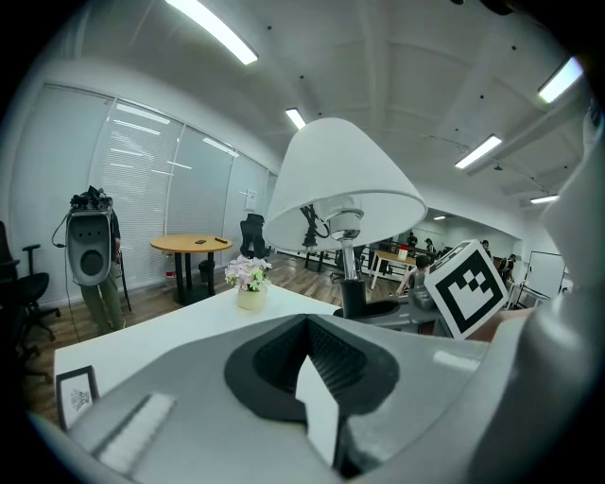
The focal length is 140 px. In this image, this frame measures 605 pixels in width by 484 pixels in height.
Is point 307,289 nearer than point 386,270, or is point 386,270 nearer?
point 307,289

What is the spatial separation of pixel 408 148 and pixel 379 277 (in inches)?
128.80

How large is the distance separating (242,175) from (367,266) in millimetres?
3814

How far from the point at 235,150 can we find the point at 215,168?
0.590 metres

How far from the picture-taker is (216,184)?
212.9 centimetres

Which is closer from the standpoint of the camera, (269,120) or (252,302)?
(252,302)

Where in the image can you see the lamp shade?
[340,175]

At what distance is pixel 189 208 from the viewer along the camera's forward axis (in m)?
1.803

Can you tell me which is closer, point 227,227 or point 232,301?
point 232,301

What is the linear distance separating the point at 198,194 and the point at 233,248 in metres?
1.280

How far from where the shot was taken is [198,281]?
71.59 inches

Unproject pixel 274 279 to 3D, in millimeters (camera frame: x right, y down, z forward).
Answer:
(-518, 658, 2501)

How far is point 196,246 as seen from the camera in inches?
48.74

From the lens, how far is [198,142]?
1617 millimetres

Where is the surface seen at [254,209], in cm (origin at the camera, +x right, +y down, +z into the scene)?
(-112.1, -77.6, 315.3)

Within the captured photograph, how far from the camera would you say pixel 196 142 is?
62.10 inches

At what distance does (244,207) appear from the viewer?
2.864 meters

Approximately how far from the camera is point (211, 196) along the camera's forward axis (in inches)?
82.86
